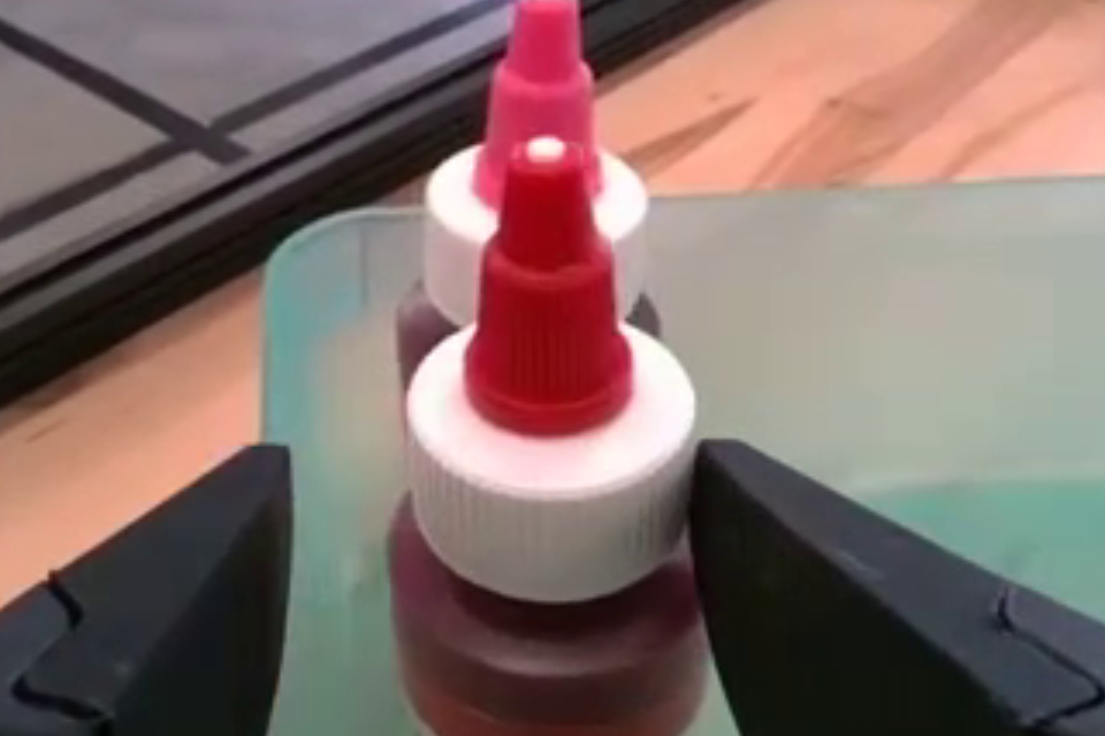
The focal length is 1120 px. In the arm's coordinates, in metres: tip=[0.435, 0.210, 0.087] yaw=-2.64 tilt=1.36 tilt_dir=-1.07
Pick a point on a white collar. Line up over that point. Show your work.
White collar: at (671, 485)
Going straight down, the gripper lands at: (500, 498)
Offset right in the image ~ 0.015 m
Offset up in the image ~ -0.005 m
Image right, in the arm's axes = (cos(yaw), sin(yaw)) = (cos(-2.64), sin(-2.64)) = (-0.877, -0.481)
Image up, in the arm's axes = (-sin(yaw), cos(yaw)) = (0.481, -0.877)
Move = offset right * image right + offset up * image up = 0.015 * (-0.877, -0.481) + (-0.005) * (0.481, -0.877) = (-0.016, -0.003) m
New position = tip + move = (0.435, 0.210) + (-0.016, -0.003) = (0.419, 0.207) m
Length of the move = sqrt((-0.016)**2 + (-0.003)**2) = 0.016 m
Lined up already (within 0.02 m)? 0.016 < 0.02, so yes
